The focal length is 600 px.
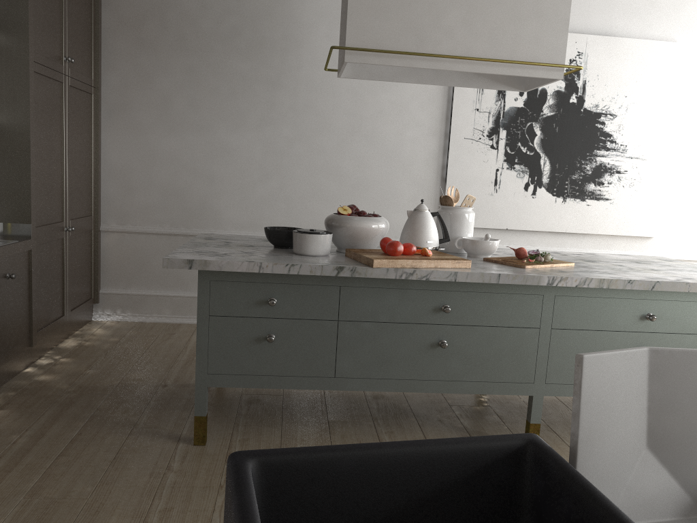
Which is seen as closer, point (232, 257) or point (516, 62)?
point (232, 257)

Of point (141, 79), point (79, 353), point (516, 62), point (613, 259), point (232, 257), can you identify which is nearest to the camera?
point (232, 257)

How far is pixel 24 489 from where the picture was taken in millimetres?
1902

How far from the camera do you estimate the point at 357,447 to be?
1009mm

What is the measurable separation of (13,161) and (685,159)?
4168mm

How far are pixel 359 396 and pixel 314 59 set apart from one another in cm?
221

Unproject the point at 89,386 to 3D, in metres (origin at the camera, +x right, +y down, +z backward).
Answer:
(-1.20, 0.58, -2.80)

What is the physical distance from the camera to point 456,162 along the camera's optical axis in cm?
404

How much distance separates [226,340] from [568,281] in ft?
4.18

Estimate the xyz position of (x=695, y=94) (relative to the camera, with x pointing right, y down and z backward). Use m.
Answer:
(2.39, -1.15, -4.16)

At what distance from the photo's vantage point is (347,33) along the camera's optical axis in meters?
2.37

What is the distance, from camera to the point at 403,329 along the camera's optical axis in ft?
7.48

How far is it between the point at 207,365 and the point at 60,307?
160cm

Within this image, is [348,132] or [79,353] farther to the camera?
[348,132]

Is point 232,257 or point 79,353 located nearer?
point 232,257

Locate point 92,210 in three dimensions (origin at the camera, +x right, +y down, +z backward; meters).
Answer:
(-1.62, -0.32, -3.83)

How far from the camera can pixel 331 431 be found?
8.11 ft

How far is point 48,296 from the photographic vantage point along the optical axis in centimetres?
321

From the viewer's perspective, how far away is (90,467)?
206cm

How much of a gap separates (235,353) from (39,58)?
185cm

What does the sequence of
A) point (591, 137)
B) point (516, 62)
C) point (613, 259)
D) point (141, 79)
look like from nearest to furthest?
point (516, 62) < point (613, 259) < point (141, 79) < point (591, 137)

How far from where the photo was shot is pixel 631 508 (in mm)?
1149

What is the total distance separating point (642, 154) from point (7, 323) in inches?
156
